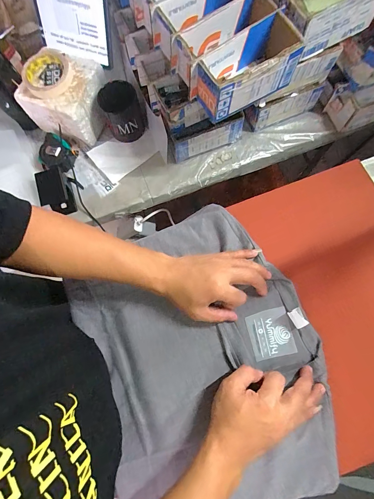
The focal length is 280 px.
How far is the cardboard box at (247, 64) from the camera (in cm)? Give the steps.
Endpoints: (197, 99), (300, 35)
Physical size ≈ 19.0 cm
Size in pixels = √((300 - 197)² + (99 - 35)²) = 121 px
Distance from the camera = focal length × physical size / size in pixels = 280 × 19.0 / 121 = 44.0 cm
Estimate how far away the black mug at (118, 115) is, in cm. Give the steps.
Endpoints: (108, 81), (136, 140)
Physical size ≈ 14.2 cm
Size in pixels = √((136 - 108)² + (140 - 81)²) = 65 px
Distance from the camera = focal length × physical size / size in pixels = 280 × 14.2 / 65 = 61.2 cm
